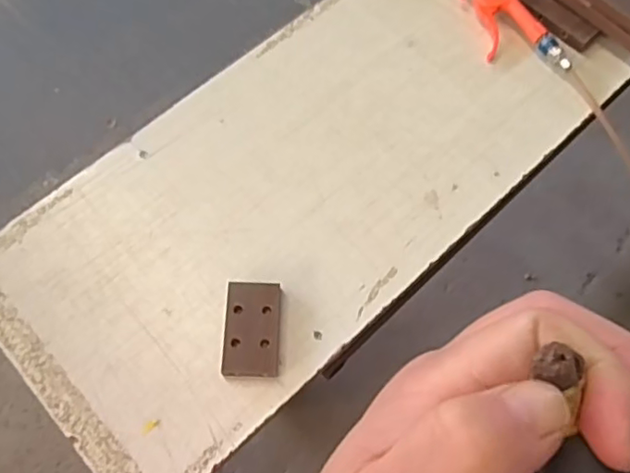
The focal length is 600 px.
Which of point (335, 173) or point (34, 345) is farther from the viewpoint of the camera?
point (335, 173)

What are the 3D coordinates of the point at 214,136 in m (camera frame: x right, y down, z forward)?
(-0.132, -0.130, 0.778)

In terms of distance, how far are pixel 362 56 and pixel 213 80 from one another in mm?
208

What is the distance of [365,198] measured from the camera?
74.2 centimetres

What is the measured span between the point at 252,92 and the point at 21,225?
338 millimetres

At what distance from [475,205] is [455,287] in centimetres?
74.6

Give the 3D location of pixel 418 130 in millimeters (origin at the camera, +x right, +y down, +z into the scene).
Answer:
(135, -138, 791)

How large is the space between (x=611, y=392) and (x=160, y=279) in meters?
0.60

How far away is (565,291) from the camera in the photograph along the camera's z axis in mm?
1494

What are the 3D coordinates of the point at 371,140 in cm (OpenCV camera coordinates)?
(7.3, -12.4, 77.7)

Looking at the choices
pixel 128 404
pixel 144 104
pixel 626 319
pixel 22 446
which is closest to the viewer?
pixel 128 404

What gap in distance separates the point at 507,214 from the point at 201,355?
3.354 feet

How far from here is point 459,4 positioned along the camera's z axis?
87.9 centimetres

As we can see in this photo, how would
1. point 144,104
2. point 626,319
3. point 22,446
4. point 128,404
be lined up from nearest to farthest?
point 128,404 → point 144,104 → point 22,446 → point 626,319

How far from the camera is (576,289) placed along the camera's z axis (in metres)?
1.47

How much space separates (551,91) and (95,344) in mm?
667

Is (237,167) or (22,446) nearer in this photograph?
(237,167)

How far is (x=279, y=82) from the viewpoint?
813mm

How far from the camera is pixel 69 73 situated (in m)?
0.83

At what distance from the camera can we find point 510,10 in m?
0.85

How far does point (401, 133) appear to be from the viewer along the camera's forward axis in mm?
786

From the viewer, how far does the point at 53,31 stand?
2.781 feet

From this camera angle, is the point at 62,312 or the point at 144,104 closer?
the point at 62,312
